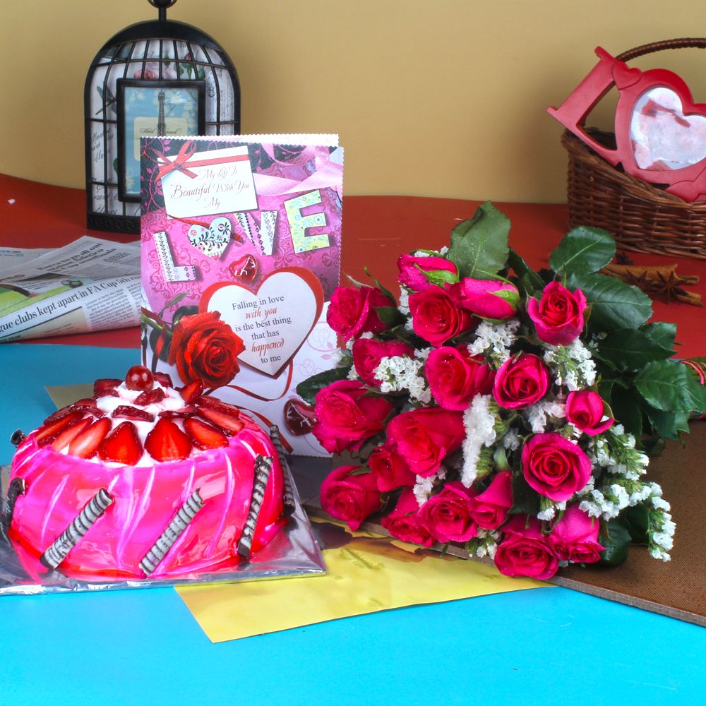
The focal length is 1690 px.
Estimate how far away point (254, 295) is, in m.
1.255
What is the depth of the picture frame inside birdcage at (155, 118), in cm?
219.1
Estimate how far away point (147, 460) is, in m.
1.094
